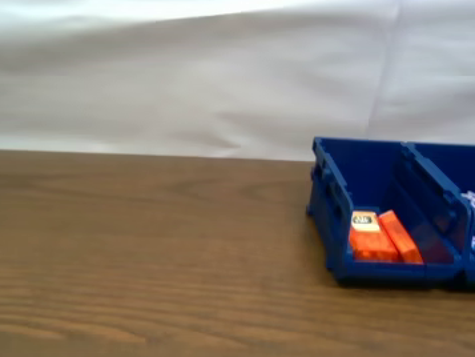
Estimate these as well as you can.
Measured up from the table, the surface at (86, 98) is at 83 millimeters.
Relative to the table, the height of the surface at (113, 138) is 30 millimeters.
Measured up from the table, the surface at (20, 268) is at 0 millimeters.
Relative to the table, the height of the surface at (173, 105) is 79 millimeters.
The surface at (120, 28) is 167 millimeters above the table.
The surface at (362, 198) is 18 millimeters above the table.
